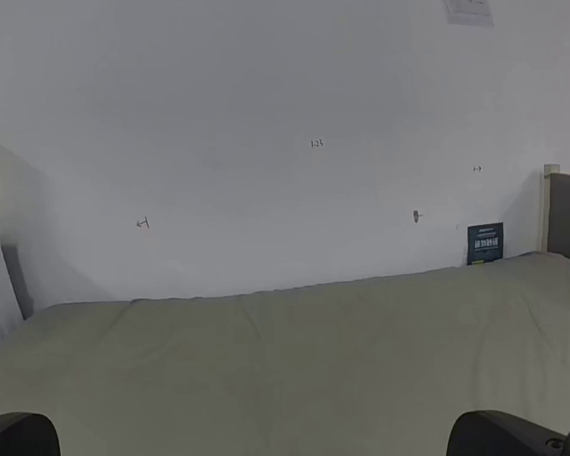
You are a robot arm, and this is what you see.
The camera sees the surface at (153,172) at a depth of 114.2cm.
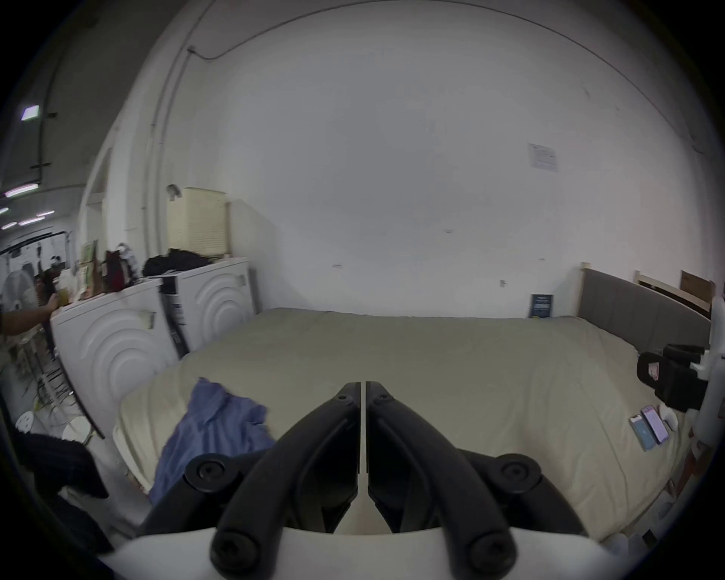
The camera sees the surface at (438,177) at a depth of 103.8cm.
